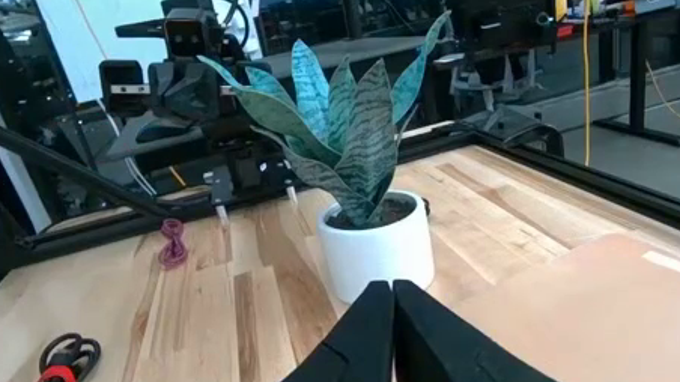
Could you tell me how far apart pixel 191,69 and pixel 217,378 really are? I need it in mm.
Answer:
309mm.
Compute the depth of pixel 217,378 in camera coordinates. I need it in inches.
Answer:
14.6in.
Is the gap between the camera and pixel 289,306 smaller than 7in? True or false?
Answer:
False.
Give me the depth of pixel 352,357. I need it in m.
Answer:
0.068m.
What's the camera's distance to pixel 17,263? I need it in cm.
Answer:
68.7cm.
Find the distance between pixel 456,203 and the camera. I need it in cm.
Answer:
58.5cm.
